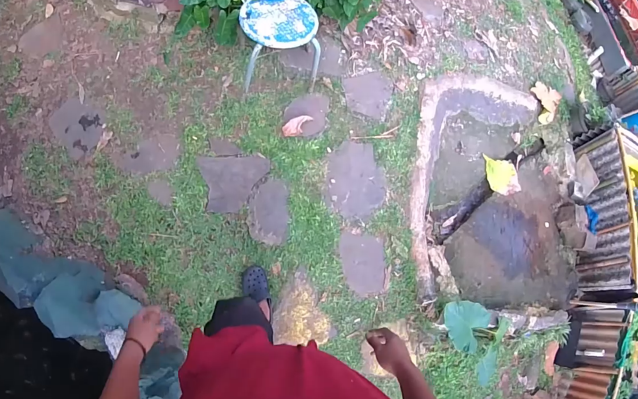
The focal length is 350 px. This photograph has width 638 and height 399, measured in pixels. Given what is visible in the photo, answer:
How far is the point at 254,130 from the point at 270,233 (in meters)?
0.499

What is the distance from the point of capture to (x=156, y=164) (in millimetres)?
1500

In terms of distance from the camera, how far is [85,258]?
4.283 ft

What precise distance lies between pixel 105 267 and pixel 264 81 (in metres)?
1.188

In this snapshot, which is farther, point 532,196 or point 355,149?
point 532,196

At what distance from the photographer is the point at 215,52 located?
169.5 centimetres

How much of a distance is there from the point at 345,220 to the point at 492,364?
1086 millimetres

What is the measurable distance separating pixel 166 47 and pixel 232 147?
2.363 ft

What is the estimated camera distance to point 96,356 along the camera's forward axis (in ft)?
4.003

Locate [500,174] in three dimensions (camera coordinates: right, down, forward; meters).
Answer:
(1.171, -0.162, 2.029)

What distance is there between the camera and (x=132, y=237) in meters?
1.415

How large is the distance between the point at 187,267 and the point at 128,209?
0.389 meters

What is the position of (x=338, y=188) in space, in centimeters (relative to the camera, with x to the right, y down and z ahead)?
(9.1, -5.2, 165.9)

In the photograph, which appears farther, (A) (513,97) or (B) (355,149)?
(A) (513,97)

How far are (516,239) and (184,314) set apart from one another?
1952 mm

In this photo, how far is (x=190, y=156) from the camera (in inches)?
60.56

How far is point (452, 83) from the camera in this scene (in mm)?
1912

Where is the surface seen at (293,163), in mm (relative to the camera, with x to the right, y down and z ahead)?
(-119, -168, 1626)

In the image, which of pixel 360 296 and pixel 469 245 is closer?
pixel 360 296

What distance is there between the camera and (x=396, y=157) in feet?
5.784

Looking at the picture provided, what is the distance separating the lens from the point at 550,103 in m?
2.092
